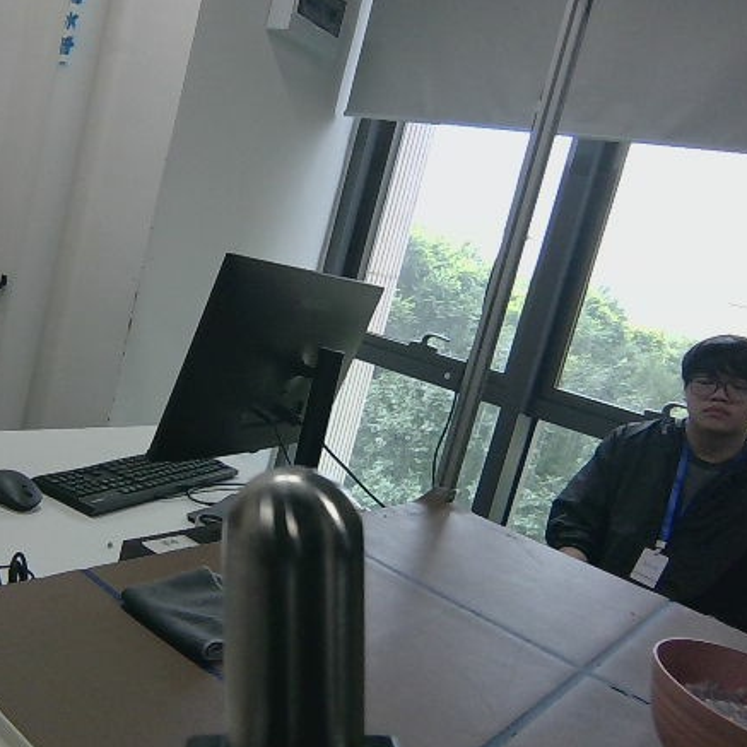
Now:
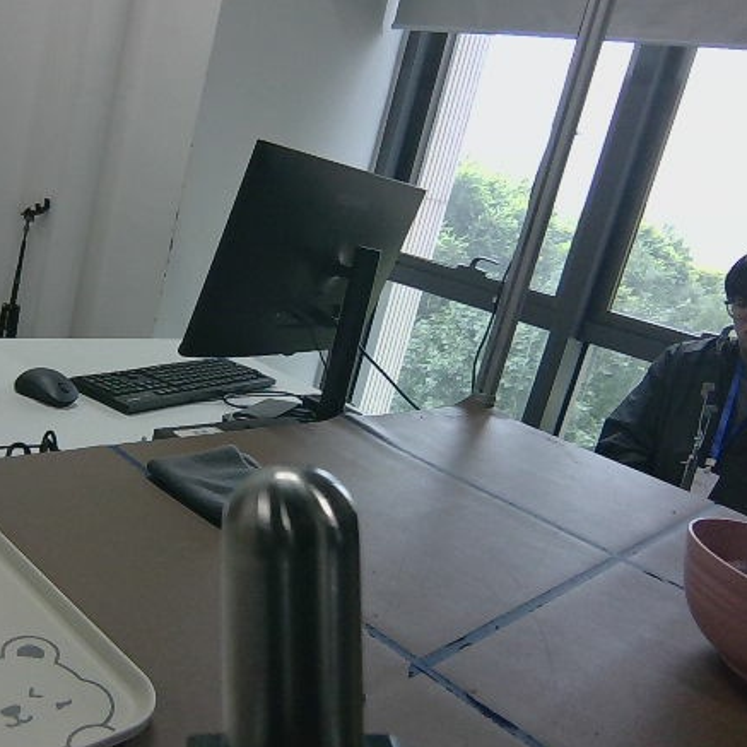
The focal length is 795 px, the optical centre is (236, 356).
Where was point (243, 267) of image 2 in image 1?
[211, 373]
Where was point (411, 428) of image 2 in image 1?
[376, 529]
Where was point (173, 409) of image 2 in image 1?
[137, 508]
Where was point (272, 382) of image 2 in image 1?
[235, 472]
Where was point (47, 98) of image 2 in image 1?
[5, 177]
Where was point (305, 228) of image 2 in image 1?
[270, 332]
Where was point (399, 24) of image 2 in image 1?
[350, 112]
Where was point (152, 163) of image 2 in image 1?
[112, 244]
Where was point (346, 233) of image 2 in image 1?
[309, 335]
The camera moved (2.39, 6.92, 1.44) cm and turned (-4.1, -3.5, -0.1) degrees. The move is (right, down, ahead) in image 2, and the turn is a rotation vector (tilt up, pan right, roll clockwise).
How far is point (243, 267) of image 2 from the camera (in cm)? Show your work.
Same point in image 1: (211, 373)
Lens distortion: small
With the camera's turn undone = (211, 373) rotated by (4.1, 3.5, 0.1) degrees = (260, 316)
Shift in y = 316 − 267 = 49 px
Pixels from centre = 316 − 356 = -40 px
Depth = (focal length × move down − pixels from centre × move ahead) ÷ shift = (795 × 6.92 − (-40) × 1.44) ÷ 49 = (5501.4 − (-57.6)) ÷ 49 = 5559 ÷ 49 = 113.4 cm
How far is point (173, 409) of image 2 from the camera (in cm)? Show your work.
Same point in image 1: (137, 508)
Lens distortion: small
With the camera's turn undone = (137, 508) rotated by (4.1, 3.5, 0.1) degrees = (187, 449)
Shift in y = 449 − 409 = 40 px
Pixels from centre = 449 − 356 = 93 px
Depth = (focal length × move down − pixels from centre × move ahead) ÷ shift = (795 × 6.92 − 93 × 1.44) ÷ 40 = (5501.4 − 133.92) ÷ 40 = 5367.48 ÷ 40 = 134.2 cm
